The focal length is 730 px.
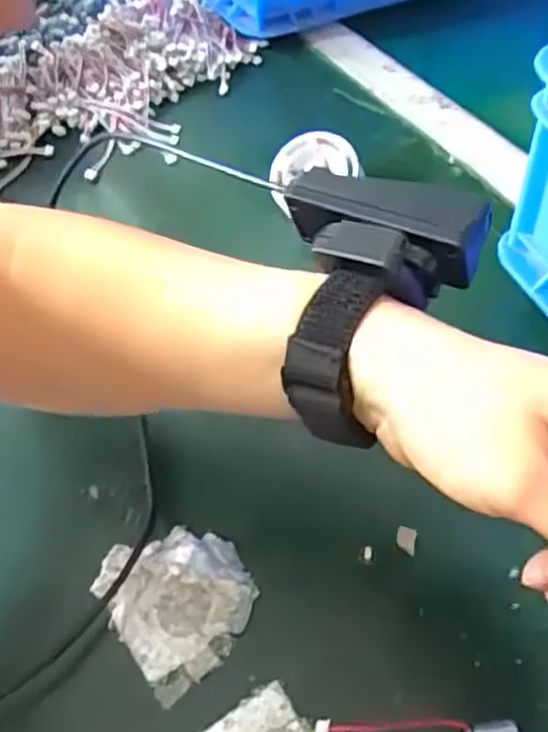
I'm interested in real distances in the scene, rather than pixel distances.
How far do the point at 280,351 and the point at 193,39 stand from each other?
1.307 feet

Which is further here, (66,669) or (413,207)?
(66,669)

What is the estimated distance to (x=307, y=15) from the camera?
586 millimetres

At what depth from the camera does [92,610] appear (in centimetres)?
32.9

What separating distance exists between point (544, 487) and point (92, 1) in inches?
23.61

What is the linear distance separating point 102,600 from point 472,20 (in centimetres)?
56.5

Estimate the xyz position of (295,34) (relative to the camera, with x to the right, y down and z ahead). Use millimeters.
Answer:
(18, -278, 585)

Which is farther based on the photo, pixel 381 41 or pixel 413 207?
pixel 381 41

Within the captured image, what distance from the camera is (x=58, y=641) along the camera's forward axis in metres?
0.323

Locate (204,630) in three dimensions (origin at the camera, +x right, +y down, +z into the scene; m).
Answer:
(-0.026, 0.105, 0.316)

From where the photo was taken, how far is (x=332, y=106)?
1.762 ft

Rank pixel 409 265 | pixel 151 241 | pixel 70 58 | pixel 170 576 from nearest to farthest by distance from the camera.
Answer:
pixel 409 265 → pixel 151 241 → pixel 170 576 → pixel 70 58

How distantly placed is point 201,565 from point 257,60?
1.369 ft

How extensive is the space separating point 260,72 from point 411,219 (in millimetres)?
388

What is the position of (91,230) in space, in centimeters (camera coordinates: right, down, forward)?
(-7.2, -5.6, 30.1)

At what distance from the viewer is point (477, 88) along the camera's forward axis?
25.01 inches

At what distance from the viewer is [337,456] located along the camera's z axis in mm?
389

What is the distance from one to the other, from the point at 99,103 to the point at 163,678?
15.43 inches

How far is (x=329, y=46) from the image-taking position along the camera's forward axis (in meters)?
0.578

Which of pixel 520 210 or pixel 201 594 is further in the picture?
pixel 520 210

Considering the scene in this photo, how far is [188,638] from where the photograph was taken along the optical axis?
12.40 inches

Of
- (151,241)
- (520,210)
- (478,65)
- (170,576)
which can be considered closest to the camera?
(151,241)

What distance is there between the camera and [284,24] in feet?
1.936
